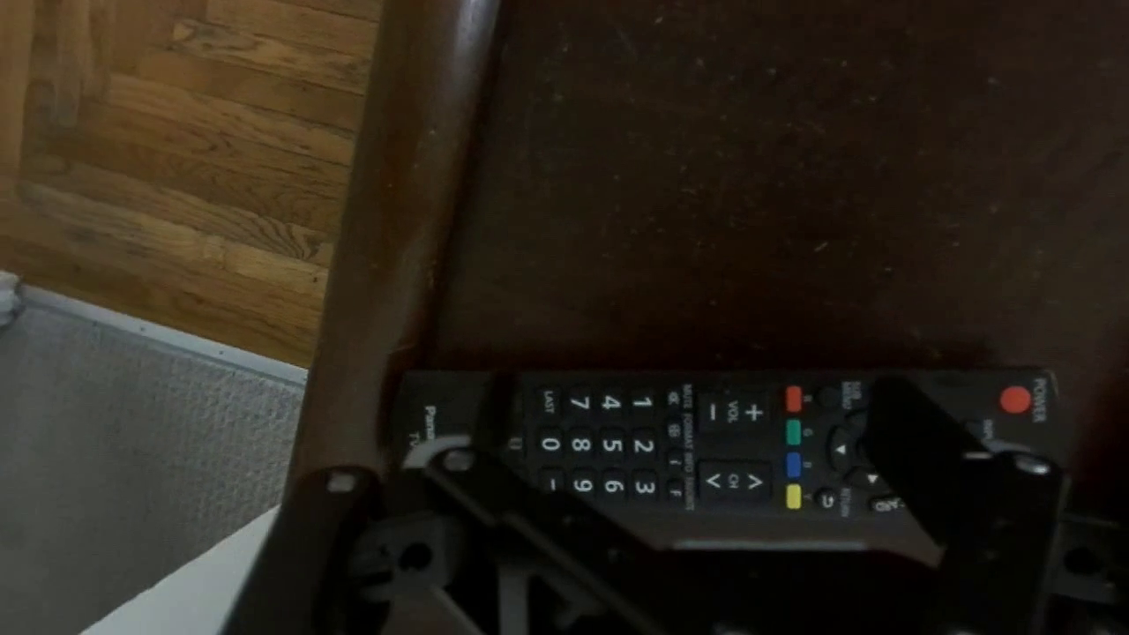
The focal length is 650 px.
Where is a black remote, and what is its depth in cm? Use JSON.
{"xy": [695, 444], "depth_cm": 21.1}
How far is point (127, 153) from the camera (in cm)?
105.4
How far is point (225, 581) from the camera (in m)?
0.46
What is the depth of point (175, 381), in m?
1.08
